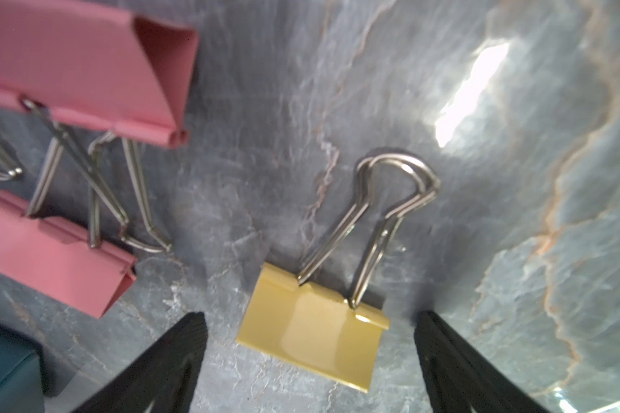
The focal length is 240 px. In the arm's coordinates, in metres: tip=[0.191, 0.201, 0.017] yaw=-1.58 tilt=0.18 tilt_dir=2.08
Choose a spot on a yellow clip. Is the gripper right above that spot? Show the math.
Yellow clip: at (313, 336)
Where the gripper would land: (309, 329)
Error right in the picture ≈ 0.002 m
Error up in the picture ≈ 0.006 m, after correcting for the viewing angle (in raw pixels, the point is below the landing spot)
Picture right, in the arm's axes = (cos(yaw), sin(yaw)) = (cos(-1.58), sin(-1.58)) = (-0.009, -1.000)
Picture up, in the arm's axes = (-sin(yaw), cos(yaw)) = (1.000, -0.009)
Move = error right * picture right + error up * picture up = 0.002 * (-0.009, -1.000) + 0.006 * (1.000, -0.009) = (0.006, -0.002) m
New position = tip + move = (0.191, 0.201) + (0.006, -0.002) = (0.197, 0.199) m
Distance to move = sqrt(0.006^2 + (-0.002)^2) = 0.006 m
Lined up (within 0.02 m)? 0.006 < 0.02, so yes
